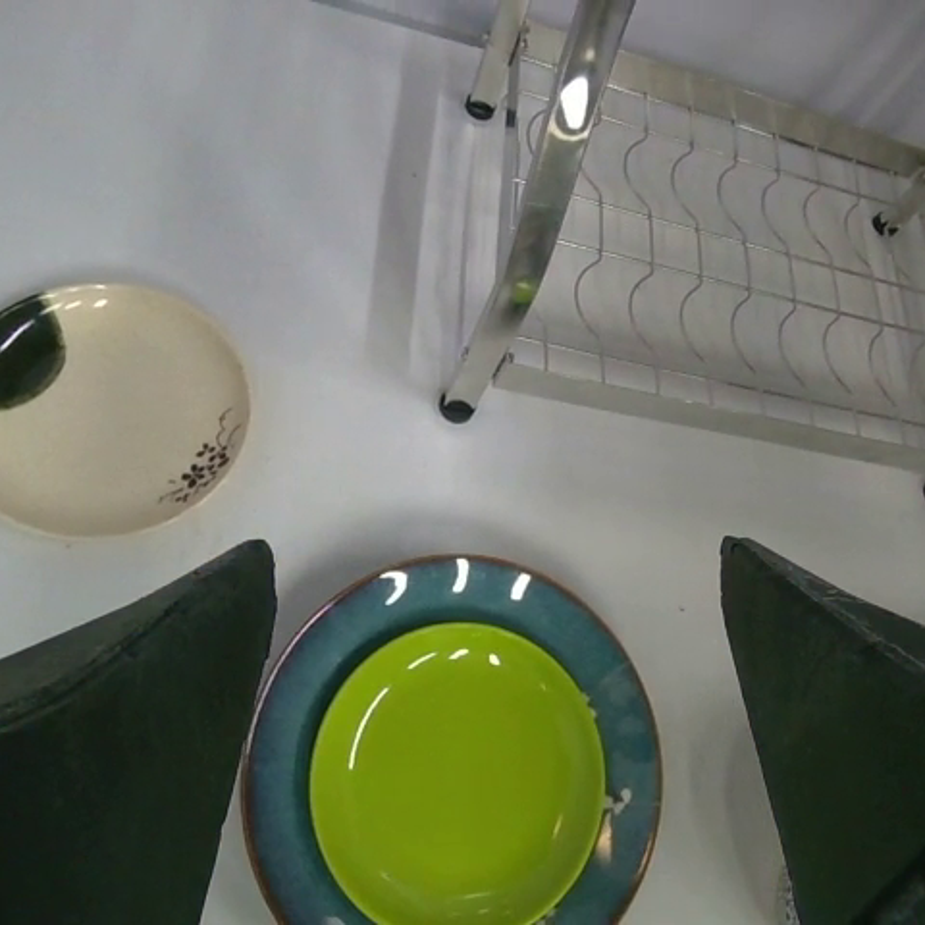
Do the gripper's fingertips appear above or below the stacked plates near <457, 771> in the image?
above
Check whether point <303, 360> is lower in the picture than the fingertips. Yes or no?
no
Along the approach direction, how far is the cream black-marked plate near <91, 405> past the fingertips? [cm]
20.8 cm
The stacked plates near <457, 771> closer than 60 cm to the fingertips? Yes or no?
yes
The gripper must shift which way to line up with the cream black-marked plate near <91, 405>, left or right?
left
